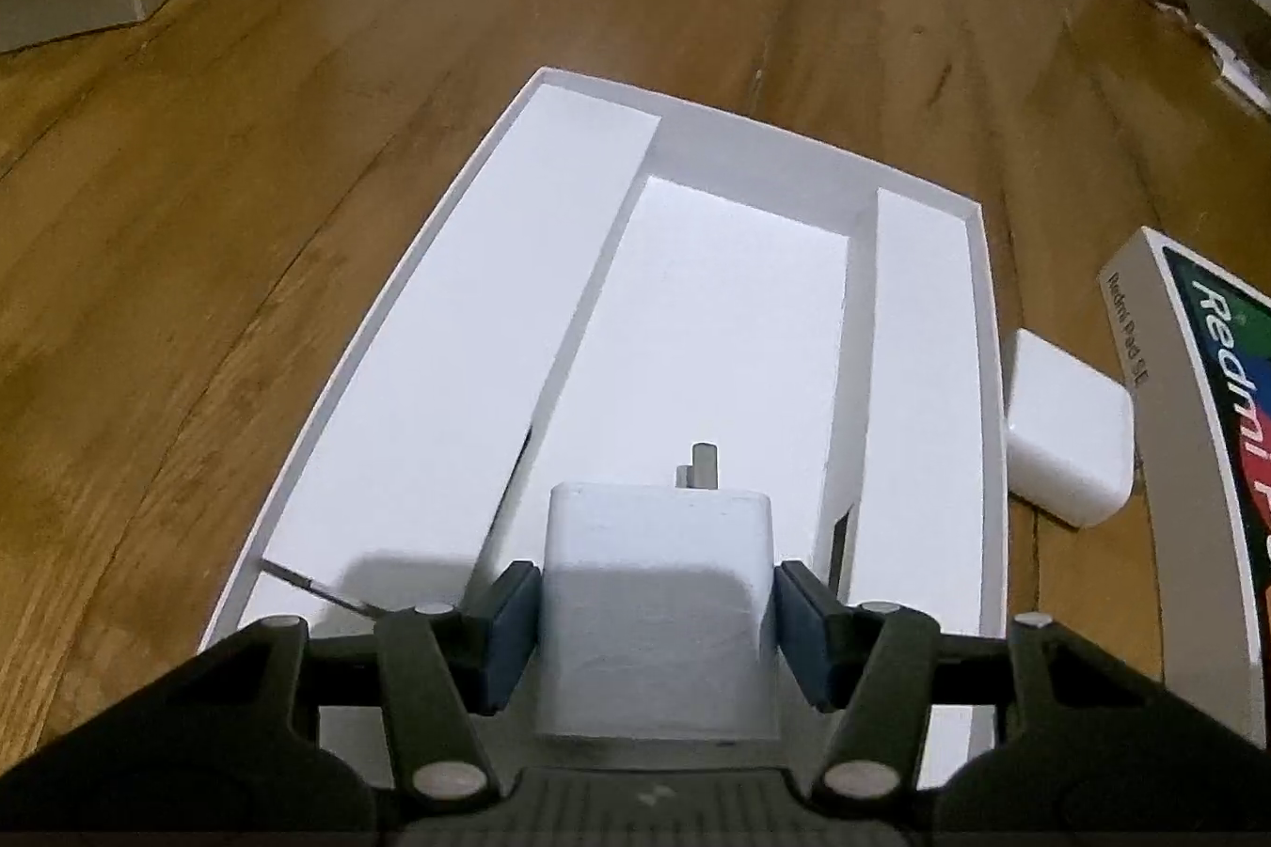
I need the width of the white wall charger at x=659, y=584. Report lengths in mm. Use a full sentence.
Edge to edge, the white wall charger at x=659, y=584 spans 46 mm.
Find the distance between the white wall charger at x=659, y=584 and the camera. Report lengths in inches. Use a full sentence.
The distance between the lens and the white wall charger at x=659, y=584 is 5.4 in.
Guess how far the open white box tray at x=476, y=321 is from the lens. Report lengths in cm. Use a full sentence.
The estimated depth of the open white box tray at x=476, y=321 from the camera is 15.8 cm.
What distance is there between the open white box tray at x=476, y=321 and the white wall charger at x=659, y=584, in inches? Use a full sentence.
The distance of the open white box tray at x=476, y=321 from the white wall charger at x=659, y=584 is about 2.9 in.
